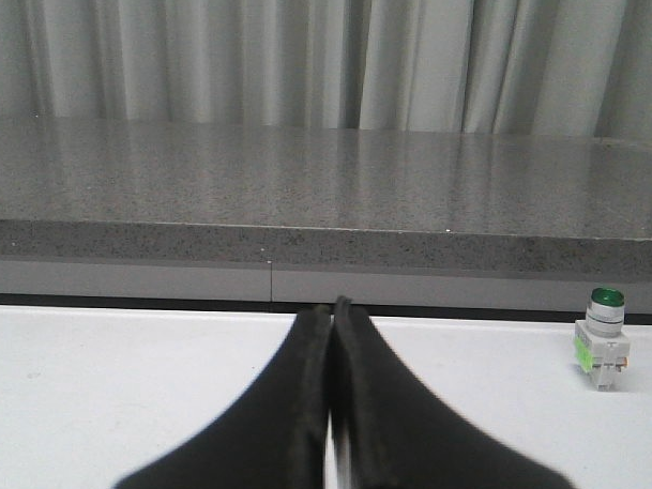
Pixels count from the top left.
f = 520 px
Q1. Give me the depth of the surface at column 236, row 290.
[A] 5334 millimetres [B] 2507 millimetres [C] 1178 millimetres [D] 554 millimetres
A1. D

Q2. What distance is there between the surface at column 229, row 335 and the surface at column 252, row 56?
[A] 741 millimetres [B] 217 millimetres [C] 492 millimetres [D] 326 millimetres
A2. A

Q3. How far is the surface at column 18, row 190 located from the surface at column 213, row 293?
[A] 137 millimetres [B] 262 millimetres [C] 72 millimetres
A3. B

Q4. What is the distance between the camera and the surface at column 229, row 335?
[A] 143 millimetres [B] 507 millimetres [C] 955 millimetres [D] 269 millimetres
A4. B

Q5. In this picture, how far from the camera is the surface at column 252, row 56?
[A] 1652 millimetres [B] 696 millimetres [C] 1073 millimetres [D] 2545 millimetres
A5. C

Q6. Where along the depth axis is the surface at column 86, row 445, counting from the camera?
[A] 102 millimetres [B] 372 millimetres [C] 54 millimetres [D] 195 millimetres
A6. B

